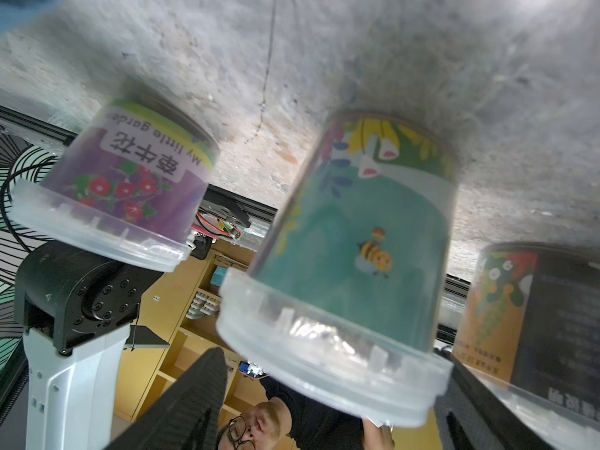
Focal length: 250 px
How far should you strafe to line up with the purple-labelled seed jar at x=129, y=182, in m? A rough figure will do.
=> Left by 0.08 m
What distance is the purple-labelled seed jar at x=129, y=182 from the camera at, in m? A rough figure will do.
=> Approximately 0.10 m
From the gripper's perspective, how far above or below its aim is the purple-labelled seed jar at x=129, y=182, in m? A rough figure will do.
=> Up by 0.06 m
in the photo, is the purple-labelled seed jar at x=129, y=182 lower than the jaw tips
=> No
